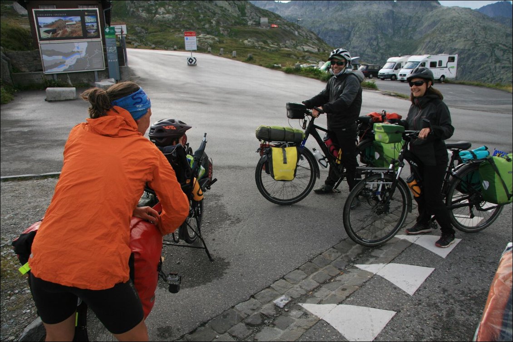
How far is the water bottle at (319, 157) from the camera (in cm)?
556.6
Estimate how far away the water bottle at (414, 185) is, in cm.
464.8
